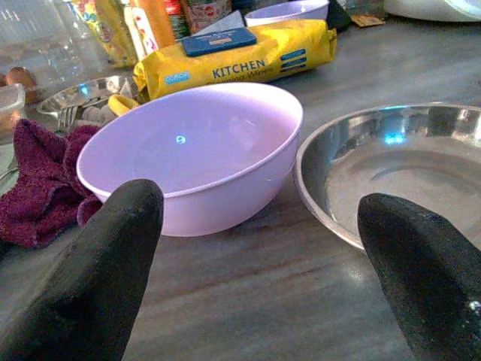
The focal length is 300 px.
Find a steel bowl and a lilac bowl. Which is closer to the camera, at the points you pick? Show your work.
Steel bowl: pixel (416, 153), depth: about 21.3 cm
Lilac bowl: pixel (218, 144), depth: about 24.7 cm
Depths: 21.3 < 24.7
Answer: steel bowl
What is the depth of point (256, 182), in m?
0.15
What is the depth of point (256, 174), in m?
0.15
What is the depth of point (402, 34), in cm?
47.0
